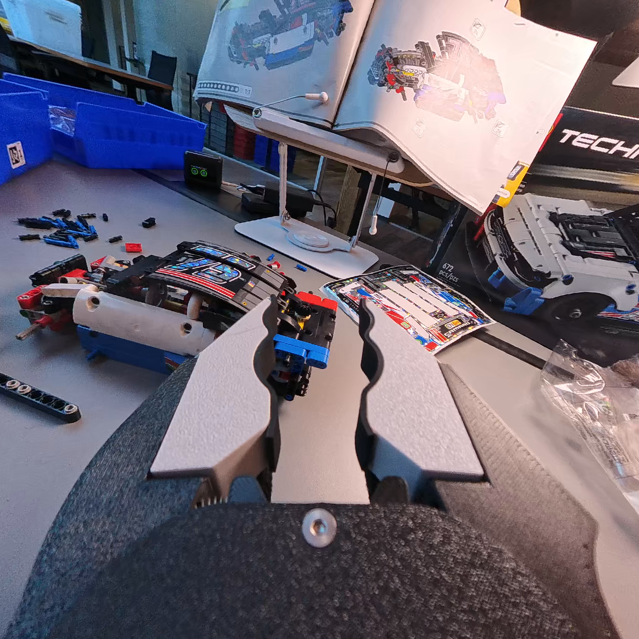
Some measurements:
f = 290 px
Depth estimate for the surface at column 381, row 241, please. Approximately 120.6 in.
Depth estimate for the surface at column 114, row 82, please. Approximately 143.6 in.
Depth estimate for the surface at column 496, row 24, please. Approximately 13.3 in.
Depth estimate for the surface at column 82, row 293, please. Approximately 7.7 in.
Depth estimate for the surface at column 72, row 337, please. Approximately 8.7 in.
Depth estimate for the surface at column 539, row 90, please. Approximately 13.5 in.
